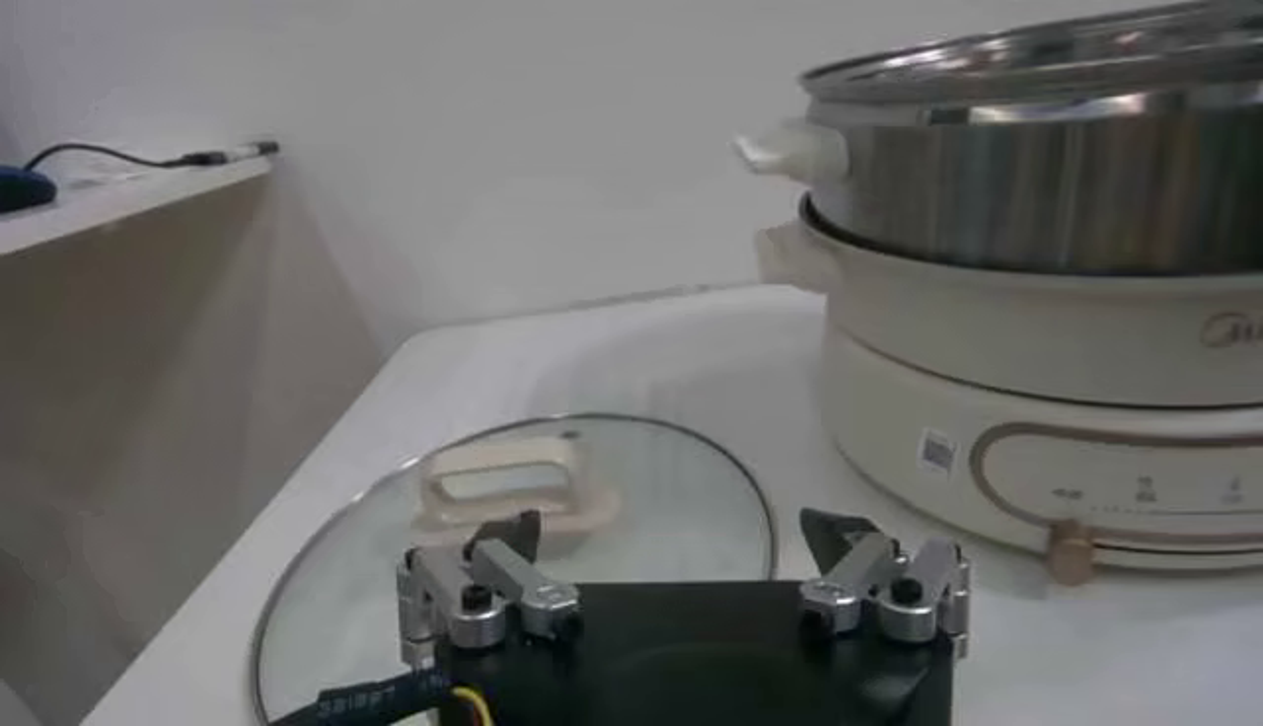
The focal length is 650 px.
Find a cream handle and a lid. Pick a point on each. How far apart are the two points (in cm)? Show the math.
Cream handle: pixel (527, 452), depth ≈ 33.6 cm
Lid: pixel (652, 502), depth ≈ 39.0 cm
Gap across the image ≈ 7.5 cm
Depth gap = 39.0 - 33.6 = 5.4 cm
Distance = sqrt(gap across the image^2 + depth gap^2) = sqrt(7.5^2 + 5.4^2) = 9.2 cm
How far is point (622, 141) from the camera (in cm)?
63.1
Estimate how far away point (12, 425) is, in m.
0.778
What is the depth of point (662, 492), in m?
0.396
